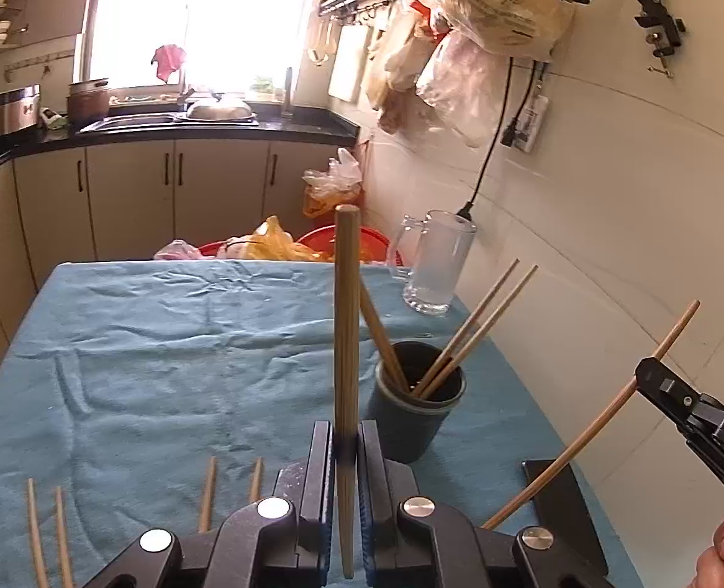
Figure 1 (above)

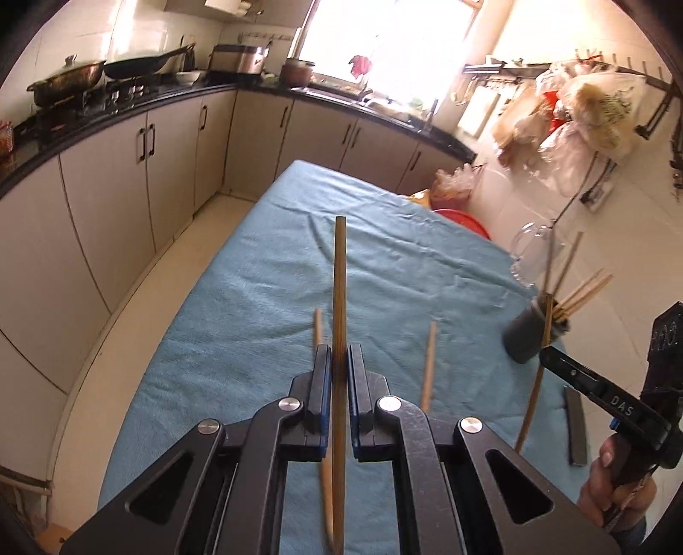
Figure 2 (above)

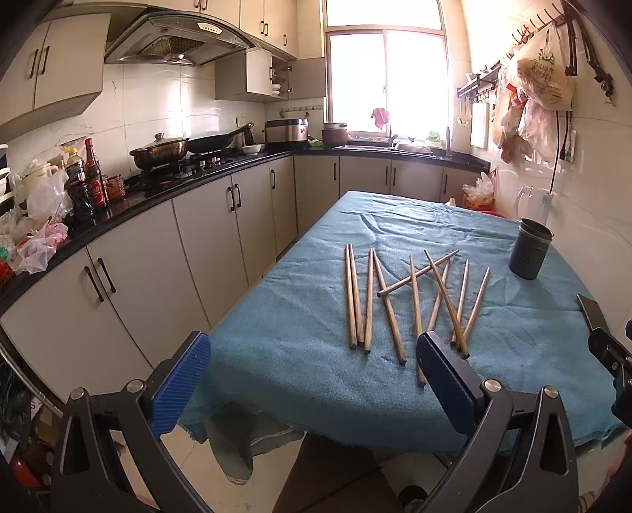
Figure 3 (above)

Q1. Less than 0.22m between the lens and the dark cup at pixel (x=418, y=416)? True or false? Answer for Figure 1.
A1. False.

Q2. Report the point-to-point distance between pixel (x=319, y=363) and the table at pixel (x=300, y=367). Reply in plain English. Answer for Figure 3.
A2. Straight line: 0.019m.

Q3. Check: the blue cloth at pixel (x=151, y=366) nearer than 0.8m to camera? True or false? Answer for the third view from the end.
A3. True.

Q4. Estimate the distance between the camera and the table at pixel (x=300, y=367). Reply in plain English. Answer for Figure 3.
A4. The camera is 0.221m from the table at pixel (x=300, y=367).

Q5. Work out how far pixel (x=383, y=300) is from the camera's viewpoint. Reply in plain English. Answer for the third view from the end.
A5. Pixel (x=383, y=300) sits about 0.604m away.

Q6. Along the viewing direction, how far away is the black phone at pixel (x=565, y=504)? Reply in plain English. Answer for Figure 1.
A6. Close to 0.326m.

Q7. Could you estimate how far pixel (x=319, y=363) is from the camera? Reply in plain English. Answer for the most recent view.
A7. Around 0.225m.

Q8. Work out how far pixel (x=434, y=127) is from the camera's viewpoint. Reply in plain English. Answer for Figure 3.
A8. Depth: 1.699m.

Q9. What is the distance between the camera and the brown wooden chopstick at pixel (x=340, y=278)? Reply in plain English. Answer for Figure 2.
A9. I'd say 0.144m.

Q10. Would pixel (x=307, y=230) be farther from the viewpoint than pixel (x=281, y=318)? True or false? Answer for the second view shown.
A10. True.

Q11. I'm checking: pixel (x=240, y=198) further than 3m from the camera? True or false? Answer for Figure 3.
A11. False.

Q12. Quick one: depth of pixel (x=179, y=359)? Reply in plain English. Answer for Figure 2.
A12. 0.190m, roughly.

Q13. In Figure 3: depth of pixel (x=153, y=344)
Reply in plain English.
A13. Roughly 0.770m from the viewpoint.

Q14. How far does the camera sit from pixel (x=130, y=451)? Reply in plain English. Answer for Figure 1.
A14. 0.285m from the camera.

